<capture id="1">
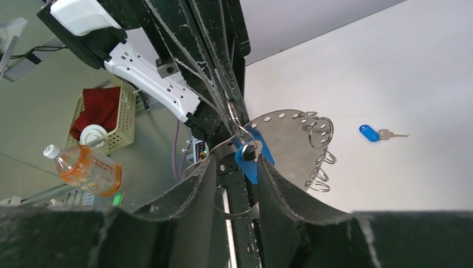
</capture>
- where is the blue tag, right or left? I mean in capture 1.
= right
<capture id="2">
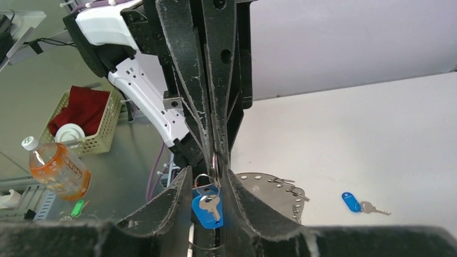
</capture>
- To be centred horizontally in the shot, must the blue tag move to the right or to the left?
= left
